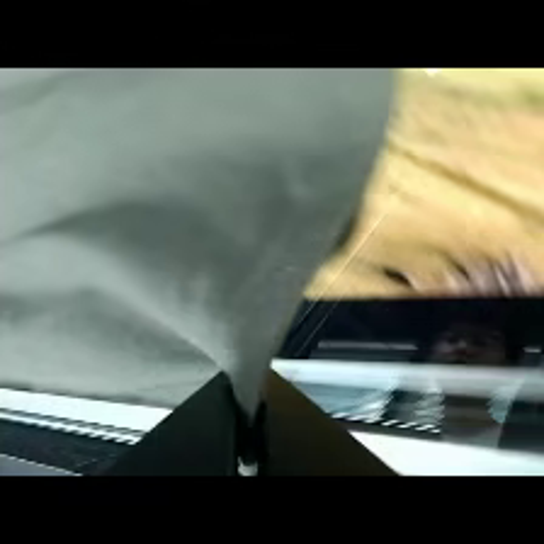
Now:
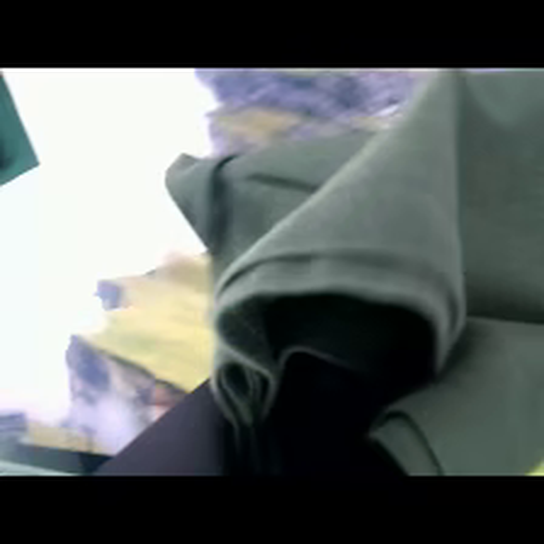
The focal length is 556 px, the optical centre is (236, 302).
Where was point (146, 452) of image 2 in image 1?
on the gripper
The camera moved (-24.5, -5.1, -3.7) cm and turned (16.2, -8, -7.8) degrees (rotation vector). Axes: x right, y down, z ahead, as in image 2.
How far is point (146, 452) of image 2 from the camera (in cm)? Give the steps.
Same point in image 1: it moves with the camera, so can't triangulate
Estimated depth ≈ 13.0 cm
